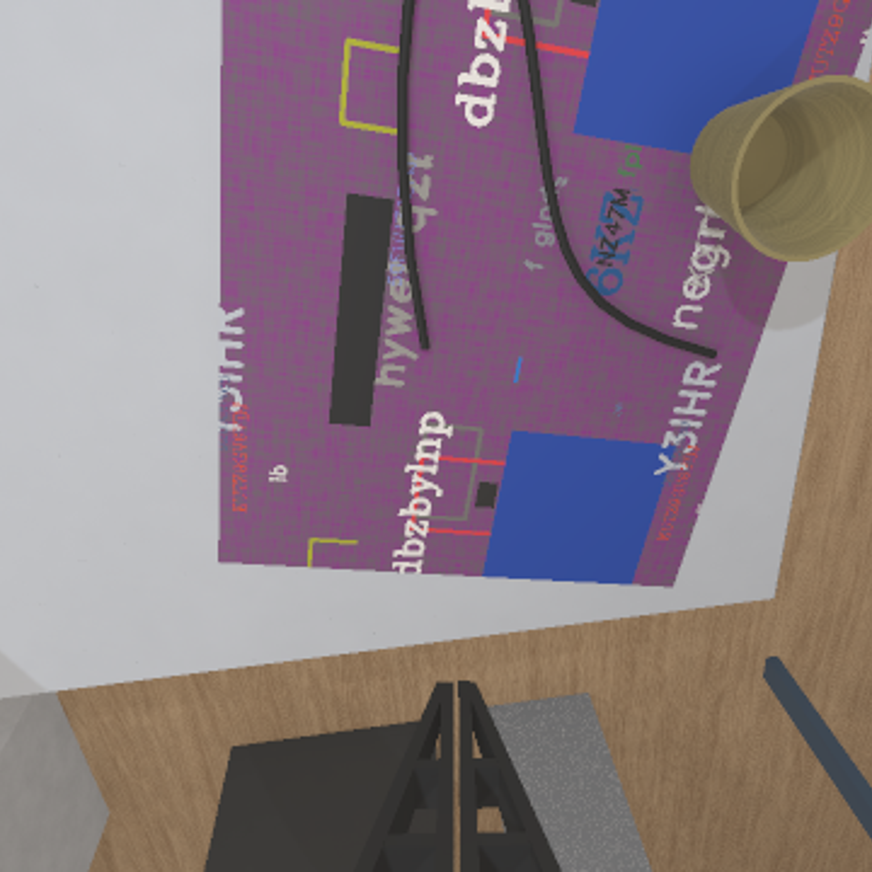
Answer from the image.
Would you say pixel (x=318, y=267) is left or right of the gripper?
left
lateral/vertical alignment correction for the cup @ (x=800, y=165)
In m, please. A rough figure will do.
right 0.20 m and up 0.17 m
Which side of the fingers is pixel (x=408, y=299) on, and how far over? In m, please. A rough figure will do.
left 0.03 m
